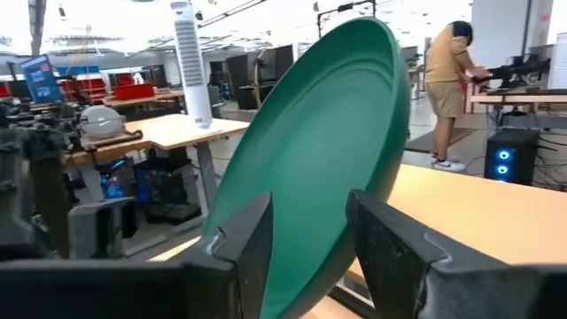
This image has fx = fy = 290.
1. How far ahead of the fingertips is the green plate at <320, 149>, measured along the gripper's pointing direction, in centimetres?
9.9
2. Q: lateral offset of the green plate at <320, 149> from the end effector's fingertips. Use centimetres. Positive means right.
+1.5
